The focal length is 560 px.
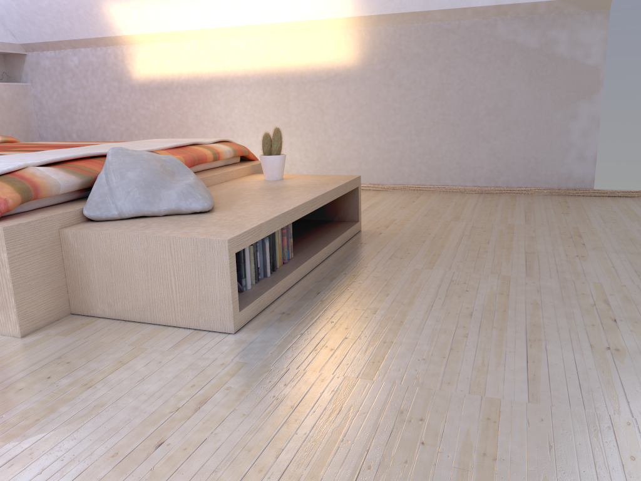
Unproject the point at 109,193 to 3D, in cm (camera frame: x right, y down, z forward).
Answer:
(-77, -17, 202)

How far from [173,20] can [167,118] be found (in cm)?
84

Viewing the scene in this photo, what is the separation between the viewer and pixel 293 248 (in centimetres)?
252

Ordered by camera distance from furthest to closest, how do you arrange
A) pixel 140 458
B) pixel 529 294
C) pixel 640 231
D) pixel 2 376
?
pixel 640 231 > pixel 529 294 > pixel 2 376 > pixel 140 458

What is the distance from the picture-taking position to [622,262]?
237cm

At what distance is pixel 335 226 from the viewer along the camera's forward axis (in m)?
2.95

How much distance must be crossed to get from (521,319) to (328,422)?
85 cm

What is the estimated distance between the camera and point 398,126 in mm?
4279

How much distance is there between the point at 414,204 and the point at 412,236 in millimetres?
930

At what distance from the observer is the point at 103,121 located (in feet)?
17.0

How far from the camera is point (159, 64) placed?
15.9ft

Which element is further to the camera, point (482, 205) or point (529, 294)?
point (482, 205)

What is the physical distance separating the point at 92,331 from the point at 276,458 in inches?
37.0

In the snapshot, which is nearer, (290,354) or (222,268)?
(290,354)

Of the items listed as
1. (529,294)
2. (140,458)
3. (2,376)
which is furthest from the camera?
(529,294)

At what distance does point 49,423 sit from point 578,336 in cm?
145

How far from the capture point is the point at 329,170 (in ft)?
14.9

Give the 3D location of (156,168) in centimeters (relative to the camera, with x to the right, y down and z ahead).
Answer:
(-64, -28, 217)

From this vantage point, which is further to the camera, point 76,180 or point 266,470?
point 76,180

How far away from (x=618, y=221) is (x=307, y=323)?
2.21 metres

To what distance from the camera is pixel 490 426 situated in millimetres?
1211

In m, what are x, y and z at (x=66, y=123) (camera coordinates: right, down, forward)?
(-2.44, -1.12, 5.33)

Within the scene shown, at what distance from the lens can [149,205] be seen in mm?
2014
